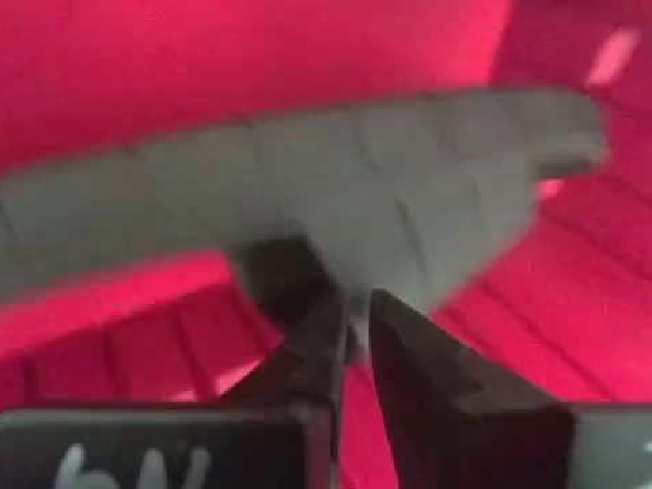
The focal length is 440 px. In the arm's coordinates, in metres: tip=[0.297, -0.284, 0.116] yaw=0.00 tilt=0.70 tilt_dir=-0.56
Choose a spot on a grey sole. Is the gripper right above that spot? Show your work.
Grey sole: pixel (279, 204)
Going straight down, the gripper lands at: (303, 274)
Error right in the image: about 0.002 m
Error up in the image: about 0.014 m
Image right, in the arm's axes = (cos(yaw), sin(yaw)) = (cos(0.00), sin(0.00)) = (1.000, 0.000)
Image up, in the arm's axes = (-sin(yaw), cos(yaw)) = (0.000, 1.000)
Move = error right * image right + error up * image up = 0.002 * (1.000, 0.000) + 0.014 * (0.000, 1.000) = (0.002, 0.014) m
Target = tip + move = (0.297, -0.284) + (0.002, 0.014) = (0.299, -0.270) m
Length of the move = sqrt(0.002^2 + 0.014^2) = 0.014 m
Lined up (within 0.02 m)? 0.014 < 0.02, so yes
